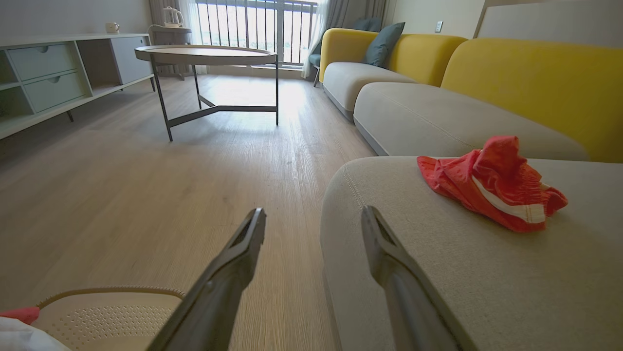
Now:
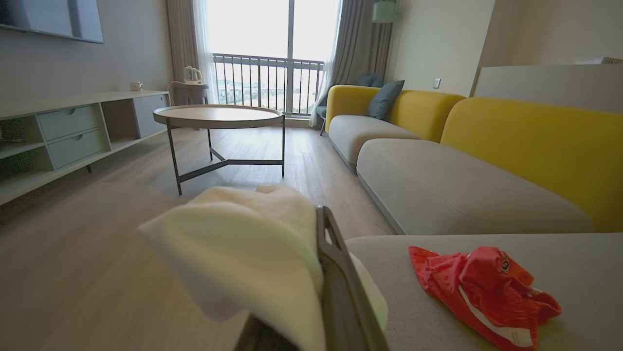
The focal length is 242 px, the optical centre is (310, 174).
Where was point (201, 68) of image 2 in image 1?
[182, 10]
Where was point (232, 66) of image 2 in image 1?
[216, 7]
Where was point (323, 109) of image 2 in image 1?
[317, 57]
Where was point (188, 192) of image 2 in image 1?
[179, 139]
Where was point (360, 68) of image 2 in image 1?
[357, 11]
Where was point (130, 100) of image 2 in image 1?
[108, 41]
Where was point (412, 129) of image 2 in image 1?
[411, 76]
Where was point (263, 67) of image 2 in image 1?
[250, 9]
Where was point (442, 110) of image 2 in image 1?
[444, 53]
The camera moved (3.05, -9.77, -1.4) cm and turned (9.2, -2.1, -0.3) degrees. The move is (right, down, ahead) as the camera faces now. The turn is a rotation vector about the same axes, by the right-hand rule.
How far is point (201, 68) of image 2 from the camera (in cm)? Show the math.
Same point in image 1: (182, 10)
Lens distortion: small
Without the rotation = (182, 10) rotated by (-9.2, 2.1, 0.3) degrees = (204, 63)
Shift in y = 63 - 68 = -5 px, too small to triangulate
Depth by eye ≈ 330.4 cm
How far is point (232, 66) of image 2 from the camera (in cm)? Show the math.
Same point in image 1: (216, 7)
Lens distortion: small
Without the rotation = (216, 7) rotated by (-9.2, 2.1, 0.3) degrees = (235, 60)
Shift in y = 60 - 66 = -6 px, too small to triangulate
Depth by eye ≈ 355.7 cm
